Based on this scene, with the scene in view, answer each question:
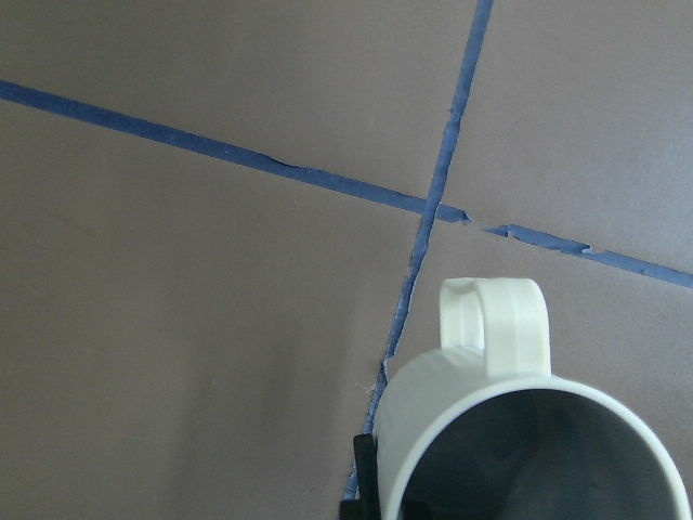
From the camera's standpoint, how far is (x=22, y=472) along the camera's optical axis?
0.304 metres

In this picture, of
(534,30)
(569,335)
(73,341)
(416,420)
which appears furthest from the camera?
(569,335)

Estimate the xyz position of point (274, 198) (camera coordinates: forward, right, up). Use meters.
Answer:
(0.311, -0.045, 0.040)

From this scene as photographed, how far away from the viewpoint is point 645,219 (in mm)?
365

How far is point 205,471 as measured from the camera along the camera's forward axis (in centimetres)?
32.7

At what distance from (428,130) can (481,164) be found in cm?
4.3

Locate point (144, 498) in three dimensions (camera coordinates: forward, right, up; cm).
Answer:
(32.1, -12.9, -15.1)

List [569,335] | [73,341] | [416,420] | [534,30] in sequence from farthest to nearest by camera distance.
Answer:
[569,335] > [534,30] > [73,341] > [416,420]

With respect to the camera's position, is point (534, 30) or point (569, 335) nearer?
point (534, 30)

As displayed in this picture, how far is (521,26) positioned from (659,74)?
111 millimetres

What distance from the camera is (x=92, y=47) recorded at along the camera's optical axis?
0.918 ft

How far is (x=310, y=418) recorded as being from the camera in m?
0.336

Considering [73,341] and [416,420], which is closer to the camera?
[416,420]

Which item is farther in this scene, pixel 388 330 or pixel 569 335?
pixel 569 335

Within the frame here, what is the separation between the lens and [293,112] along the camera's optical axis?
0.306m

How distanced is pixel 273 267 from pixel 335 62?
0.131m

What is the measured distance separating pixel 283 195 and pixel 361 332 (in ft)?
0.337

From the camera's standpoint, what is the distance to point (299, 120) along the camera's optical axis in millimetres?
308

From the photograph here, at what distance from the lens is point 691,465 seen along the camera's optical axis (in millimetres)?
406

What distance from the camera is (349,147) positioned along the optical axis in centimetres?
31.6

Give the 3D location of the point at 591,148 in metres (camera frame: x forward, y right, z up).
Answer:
(0.349, 0.170, 0.079)

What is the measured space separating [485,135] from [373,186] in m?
0.083

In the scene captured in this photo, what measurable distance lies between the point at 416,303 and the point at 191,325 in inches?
5.75
